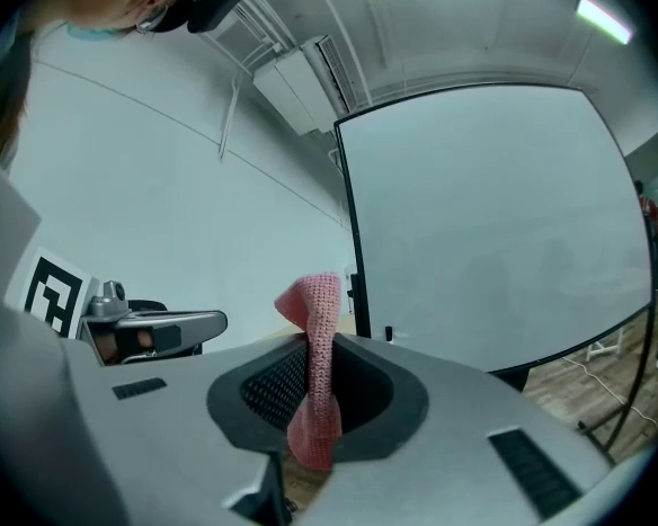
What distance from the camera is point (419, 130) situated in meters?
0.415

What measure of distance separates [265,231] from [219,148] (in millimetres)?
744

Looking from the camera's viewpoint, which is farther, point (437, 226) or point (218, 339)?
point (218, 339)

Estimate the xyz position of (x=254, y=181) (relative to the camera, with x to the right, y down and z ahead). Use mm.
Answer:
(-634, -684, 1274)

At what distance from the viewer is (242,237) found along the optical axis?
112.7 cm

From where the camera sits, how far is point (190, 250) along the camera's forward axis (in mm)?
786

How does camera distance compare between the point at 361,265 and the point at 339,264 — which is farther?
the point at 339,264

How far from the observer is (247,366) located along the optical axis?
6.0 centimetres

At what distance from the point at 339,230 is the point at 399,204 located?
2680mm

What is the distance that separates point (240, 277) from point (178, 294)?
1.365ft

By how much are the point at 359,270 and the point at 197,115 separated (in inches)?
57.87

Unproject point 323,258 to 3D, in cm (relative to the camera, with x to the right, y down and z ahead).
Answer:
(-6.9, -6.1, 229.3)

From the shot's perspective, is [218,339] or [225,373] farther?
[218,339]

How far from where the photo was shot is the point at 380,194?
1.557 feet

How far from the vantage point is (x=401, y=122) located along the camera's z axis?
1.439ft

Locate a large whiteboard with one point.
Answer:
(496,230)

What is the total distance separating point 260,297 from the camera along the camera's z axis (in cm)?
120.5

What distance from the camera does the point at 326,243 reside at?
7.983ft

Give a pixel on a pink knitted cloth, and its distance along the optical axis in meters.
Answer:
(316, 364), 0.085 meters
